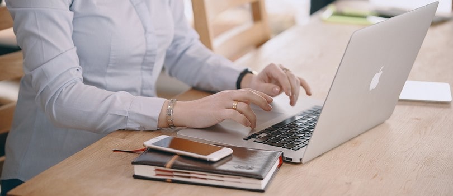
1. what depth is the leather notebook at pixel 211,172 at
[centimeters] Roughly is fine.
123 centimeters
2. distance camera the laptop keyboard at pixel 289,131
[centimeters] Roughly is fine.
143 centimeters
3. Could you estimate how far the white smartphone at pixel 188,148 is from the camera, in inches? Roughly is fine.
50 inches
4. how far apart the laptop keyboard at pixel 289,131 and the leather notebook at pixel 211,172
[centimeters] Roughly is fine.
24 centimeters
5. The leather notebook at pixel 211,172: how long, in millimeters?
202 millimeters
